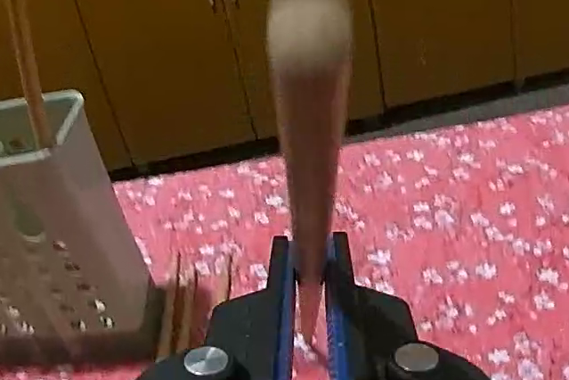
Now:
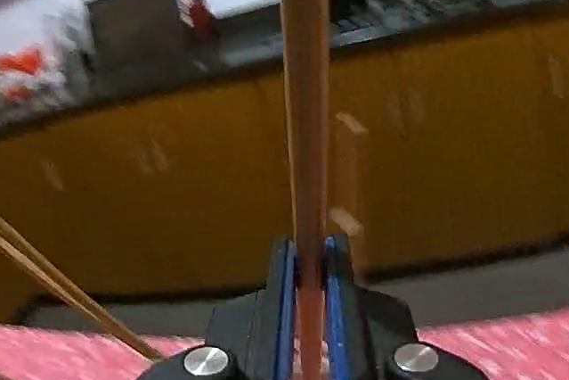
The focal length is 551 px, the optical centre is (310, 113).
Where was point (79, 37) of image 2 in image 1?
out of view
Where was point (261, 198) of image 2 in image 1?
[74, 84]
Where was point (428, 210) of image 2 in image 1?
[246, 86]
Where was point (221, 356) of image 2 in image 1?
on the gripper
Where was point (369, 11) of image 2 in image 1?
out of view
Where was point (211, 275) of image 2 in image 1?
hidden
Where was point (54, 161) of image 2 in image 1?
out of view
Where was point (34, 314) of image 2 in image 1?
out of view
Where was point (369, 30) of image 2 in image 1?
out of view
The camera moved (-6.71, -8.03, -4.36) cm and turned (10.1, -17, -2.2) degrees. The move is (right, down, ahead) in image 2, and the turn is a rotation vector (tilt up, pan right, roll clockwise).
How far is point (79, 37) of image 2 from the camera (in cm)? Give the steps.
In image 1: out of view, so can't triangulate
Estimated depth ≈ 207.4 cm
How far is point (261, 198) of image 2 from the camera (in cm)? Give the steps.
In image 1: (74, 84)
Lens distortion: too large to triangulate
Estimated depth ≈ 159.7 cm
